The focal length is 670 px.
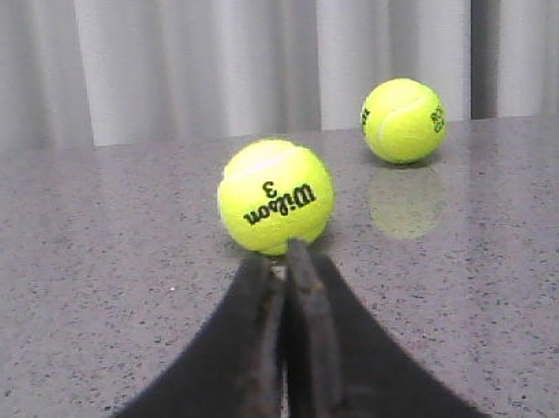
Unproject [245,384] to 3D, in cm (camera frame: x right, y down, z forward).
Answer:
(-0.4, 2.0, 7.8)

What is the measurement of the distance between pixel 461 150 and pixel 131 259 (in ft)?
0.980

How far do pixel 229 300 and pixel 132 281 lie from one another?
300 millimetres

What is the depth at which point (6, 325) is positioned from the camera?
358 mm

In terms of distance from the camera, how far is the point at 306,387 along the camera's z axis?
0.320ft

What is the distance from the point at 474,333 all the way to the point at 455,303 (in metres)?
0.029

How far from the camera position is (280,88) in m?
0.677

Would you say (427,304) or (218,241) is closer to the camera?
(427,304)

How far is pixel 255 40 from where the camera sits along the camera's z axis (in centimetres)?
64.4

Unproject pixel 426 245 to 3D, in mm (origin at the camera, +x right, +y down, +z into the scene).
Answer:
(87, 21, 403)

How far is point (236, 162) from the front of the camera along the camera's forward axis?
393 mm

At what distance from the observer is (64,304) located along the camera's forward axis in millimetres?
373

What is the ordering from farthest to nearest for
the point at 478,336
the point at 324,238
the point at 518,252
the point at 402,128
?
1. the point at 402,128
2. the point at 324,238
3. the point at 518,252
4. the point at 478,336

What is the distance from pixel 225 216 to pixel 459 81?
360 millimetres

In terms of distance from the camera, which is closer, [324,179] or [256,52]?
[324,179]

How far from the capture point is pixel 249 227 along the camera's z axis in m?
0.380

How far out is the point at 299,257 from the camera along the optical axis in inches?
4.75

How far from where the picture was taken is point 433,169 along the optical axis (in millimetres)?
530

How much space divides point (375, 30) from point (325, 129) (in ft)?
0.357

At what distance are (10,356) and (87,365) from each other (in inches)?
1.65

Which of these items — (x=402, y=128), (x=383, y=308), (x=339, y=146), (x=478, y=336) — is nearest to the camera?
(x=478, y=336)

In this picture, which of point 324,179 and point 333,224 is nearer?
point 324,179

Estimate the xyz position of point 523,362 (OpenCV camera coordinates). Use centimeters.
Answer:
(10.3, 6.4, 29.2)
